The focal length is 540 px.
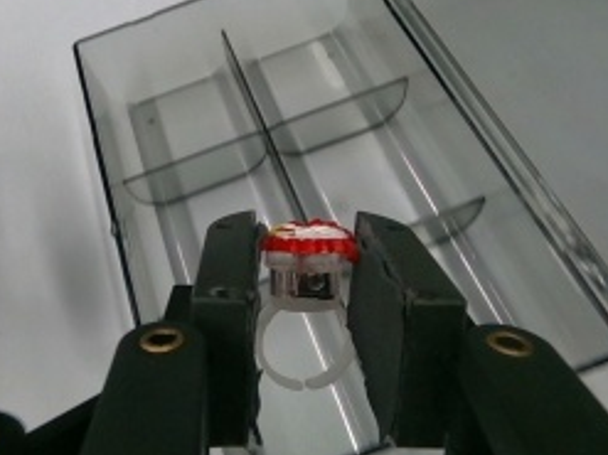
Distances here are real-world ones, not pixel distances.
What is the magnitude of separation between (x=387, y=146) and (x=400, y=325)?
6.44 inches

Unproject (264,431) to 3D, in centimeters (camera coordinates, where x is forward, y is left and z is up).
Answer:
(18.5, 1.4, -7.0)

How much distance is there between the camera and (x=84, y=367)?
0.20 metres

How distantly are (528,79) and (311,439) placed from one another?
0.563ft

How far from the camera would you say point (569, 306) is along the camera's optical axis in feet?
0.55

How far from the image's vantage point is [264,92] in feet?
0.81

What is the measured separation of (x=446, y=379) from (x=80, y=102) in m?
0.24

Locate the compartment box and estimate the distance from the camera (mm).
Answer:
(345, 168), 227 mm

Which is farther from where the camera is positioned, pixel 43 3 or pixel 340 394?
pixel 43 3

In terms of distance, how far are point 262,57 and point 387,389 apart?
207mm

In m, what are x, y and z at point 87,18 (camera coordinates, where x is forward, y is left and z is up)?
(0.282, 0.120, 0.116)

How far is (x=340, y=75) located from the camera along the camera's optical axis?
0.815 feet

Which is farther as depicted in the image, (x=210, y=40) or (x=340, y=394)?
(x=210, y=40)

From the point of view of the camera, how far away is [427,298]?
0.241ft

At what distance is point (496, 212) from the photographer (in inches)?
7.51

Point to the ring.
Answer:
[308,279]

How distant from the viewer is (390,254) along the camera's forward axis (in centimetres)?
8.5

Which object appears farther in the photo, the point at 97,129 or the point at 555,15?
the point at 555,15

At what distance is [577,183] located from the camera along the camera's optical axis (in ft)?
0.70
